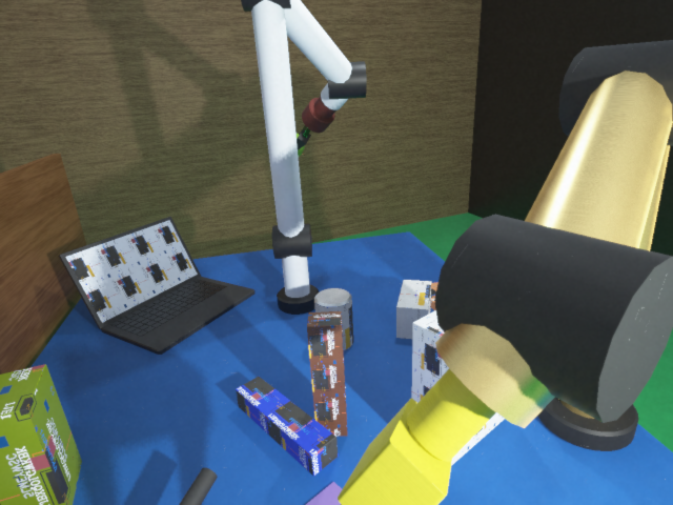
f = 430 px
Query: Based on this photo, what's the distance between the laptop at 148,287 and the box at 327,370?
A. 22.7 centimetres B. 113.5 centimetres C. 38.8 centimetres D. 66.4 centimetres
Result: D
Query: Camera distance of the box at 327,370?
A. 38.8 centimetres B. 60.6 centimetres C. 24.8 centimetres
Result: B
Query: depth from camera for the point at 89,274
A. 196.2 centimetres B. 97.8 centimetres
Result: B
